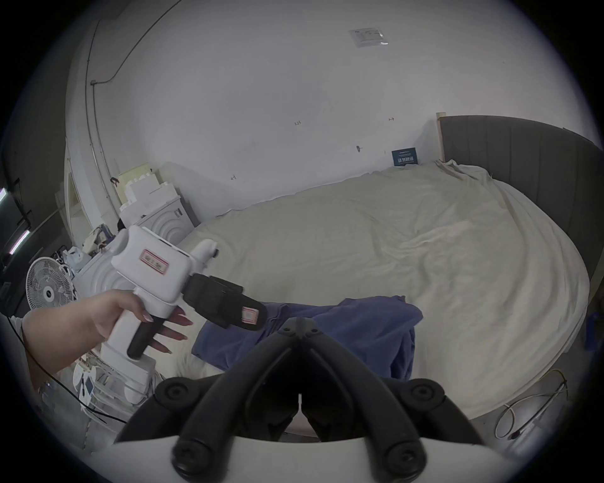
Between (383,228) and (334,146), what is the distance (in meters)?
0.835

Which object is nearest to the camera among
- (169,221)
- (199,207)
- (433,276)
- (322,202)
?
(433,276)

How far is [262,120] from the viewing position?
1054 mm

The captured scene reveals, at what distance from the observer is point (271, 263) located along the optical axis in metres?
0.536

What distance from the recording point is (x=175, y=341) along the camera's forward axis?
0.364 metres

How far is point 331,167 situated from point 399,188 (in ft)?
1.958

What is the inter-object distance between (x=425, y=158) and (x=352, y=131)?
0.548 meters

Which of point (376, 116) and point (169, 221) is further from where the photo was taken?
point (169, 221)

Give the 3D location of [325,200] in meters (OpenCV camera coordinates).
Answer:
(0.112, -0.197, 0.840)

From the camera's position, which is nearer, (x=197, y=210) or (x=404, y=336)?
(x=404, y=336)

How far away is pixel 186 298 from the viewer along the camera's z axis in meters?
0.163

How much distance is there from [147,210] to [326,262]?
1511 mm

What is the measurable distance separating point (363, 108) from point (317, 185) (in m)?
0.632

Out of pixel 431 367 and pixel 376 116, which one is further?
pixel 376 116

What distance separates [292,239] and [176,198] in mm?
1423

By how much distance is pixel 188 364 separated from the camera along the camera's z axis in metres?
0.300

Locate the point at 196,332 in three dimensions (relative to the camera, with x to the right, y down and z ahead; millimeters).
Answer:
(-278, 239, 376)

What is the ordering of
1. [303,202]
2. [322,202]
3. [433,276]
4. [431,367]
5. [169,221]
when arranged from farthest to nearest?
[169,221]
[303,202]
[322,202]
[433,276]
[431,367]

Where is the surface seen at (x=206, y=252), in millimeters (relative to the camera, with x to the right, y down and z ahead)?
(-129, 15, 219)

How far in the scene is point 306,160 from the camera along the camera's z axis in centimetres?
116.1

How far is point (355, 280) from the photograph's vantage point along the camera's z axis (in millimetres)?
377

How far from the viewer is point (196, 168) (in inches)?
52.79

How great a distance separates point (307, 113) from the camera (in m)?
0.983
